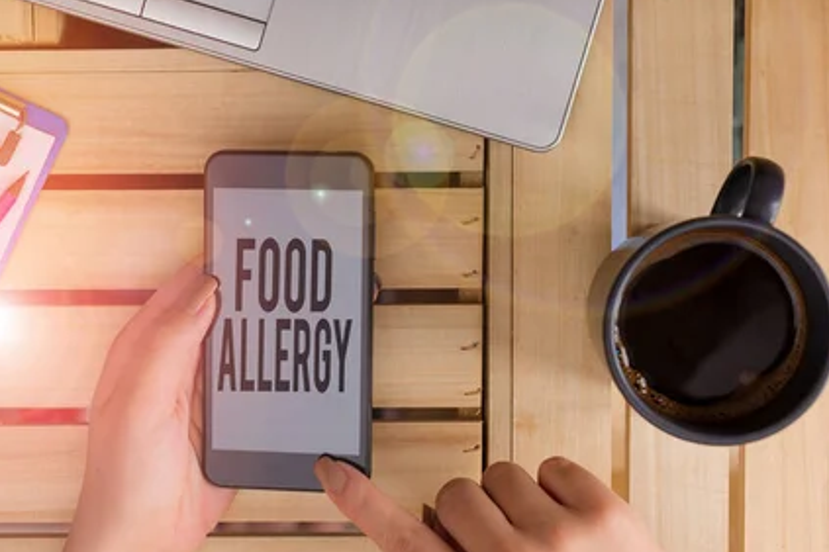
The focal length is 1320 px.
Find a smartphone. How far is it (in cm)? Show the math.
Location: (289, 316)
Edge pixels: (285, 488), (292, 155)
Apparent size = sqrt((292 - 285)^2 + (488 - 155)^2) = 333 px
True size: about 14.6 cm
Depth = focal length * true size / apparent size = 1320 * 14.6 / 333 = 57.9 cm
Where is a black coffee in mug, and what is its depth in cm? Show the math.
Location: (718, 318)
Edge pixels: (696, 439), (747, 159)
Apparent size = sqrt((747 - 696)^2 + (439 - 159)^2) = 285 px
True size: about 11.4 cm
Depth = focal length * true size / apparent size = 1320 * 11.4 / 285 = 52.8 cm
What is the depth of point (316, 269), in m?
0.579
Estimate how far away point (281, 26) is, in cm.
55.3
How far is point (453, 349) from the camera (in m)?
0.588
